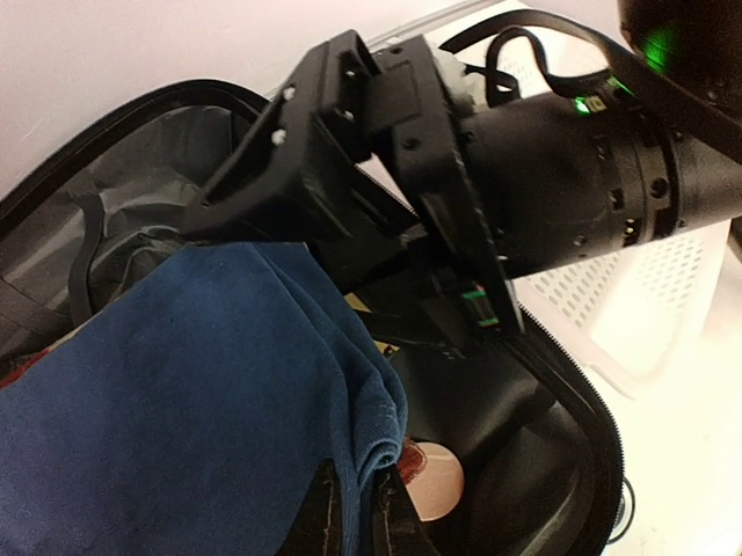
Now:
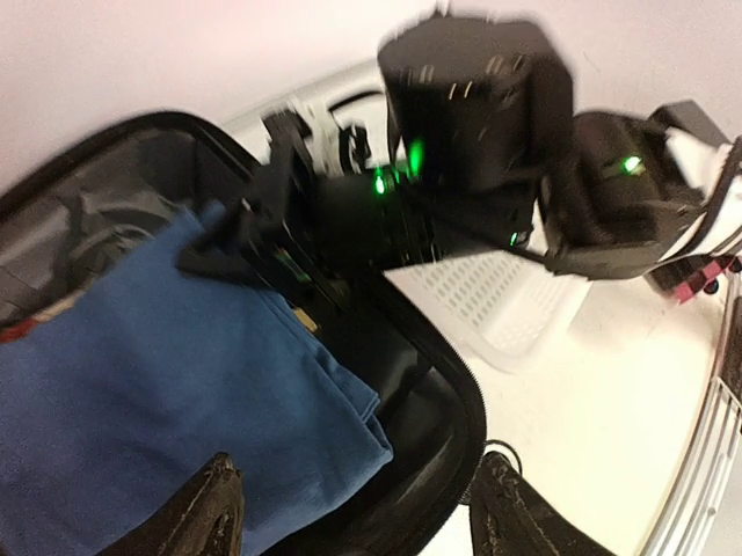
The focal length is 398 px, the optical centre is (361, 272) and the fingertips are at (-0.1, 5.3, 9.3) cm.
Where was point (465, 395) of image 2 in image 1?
[597, 435]
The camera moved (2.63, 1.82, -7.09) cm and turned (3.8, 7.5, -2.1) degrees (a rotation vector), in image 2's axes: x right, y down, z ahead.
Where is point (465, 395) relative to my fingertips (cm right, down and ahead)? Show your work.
Same point in image 1: (597, 435)
Lens distortion: too large to triangulate
Depth ~ 24.3 cm
Right of the camera ~ 6.7 cm
Down from the camera ~ 8.0 cm
Offset = (right, down, depth) - fingertips = (6.7, 8.0, 24.3) - (-0.1, 5.3, 9.3) = (6.8, 2.7, 15.0) cm
Between the fingers? no
